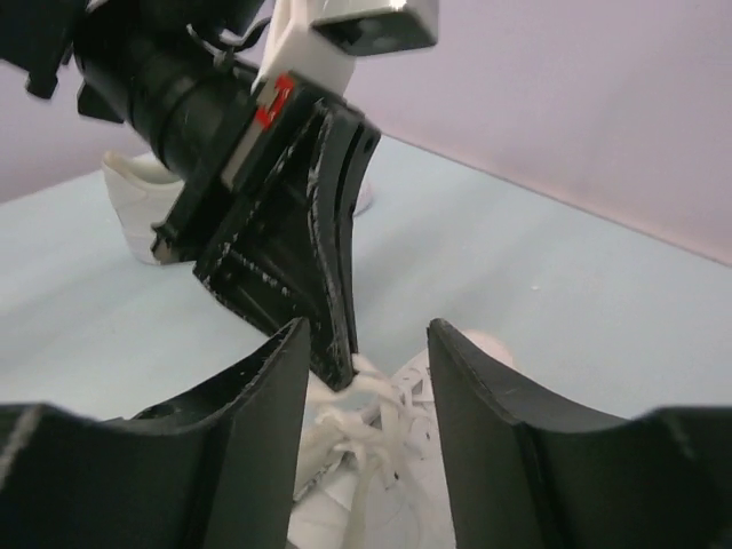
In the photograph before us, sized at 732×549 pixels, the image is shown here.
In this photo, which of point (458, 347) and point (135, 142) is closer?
point (458, 347)

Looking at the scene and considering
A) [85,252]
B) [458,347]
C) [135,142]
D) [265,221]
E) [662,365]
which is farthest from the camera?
[135,142]

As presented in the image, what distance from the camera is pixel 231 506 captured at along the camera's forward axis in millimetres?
70

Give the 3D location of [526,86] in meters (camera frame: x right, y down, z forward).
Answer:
(0.189, -0.232, 0.539)

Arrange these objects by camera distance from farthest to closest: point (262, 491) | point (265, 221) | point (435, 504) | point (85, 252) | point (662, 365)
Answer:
point (85, 252) > point (662, 365) > point (435, 504) > point (265, 221) > point (262, 491)

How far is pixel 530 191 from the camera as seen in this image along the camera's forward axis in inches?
23.10

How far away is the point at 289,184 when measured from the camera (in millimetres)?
191

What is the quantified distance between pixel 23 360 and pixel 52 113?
38.0 cm

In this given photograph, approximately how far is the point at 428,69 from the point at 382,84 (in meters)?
0.093

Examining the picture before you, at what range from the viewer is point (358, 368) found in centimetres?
21.1

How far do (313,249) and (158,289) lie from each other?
319 mm

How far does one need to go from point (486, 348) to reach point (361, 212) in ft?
0.919

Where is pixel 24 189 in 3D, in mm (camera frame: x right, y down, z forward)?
(-474, -121, 604)

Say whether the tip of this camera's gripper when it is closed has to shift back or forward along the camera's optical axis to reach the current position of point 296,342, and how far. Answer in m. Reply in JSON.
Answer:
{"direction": "back", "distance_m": 0.024}

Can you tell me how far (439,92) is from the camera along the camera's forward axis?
62.5 centimetres

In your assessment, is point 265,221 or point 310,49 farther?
point 265,221

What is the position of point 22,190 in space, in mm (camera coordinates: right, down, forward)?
(-476, -119, 603)

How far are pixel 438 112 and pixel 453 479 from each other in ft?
2.004

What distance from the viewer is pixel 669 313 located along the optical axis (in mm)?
420

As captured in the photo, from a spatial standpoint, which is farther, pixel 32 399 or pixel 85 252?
pixel 85 252

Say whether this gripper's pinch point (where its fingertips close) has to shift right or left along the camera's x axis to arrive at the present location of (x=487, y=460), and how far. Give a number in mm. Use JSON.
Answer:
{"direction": "right", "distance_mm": 21}

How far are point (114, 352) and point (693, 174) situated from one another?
592 mm

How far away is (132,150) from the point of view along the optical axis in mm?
684

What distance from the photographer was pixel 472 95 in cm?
59.3

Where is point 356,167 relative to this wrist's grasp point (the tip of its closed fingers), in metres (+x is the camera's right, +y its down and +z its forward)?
(-0.006, -0.067, 0.055)

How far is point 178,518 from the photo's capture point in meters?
0.058

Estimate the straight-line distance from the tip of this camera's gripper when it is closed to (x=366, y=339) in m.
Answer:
0.253
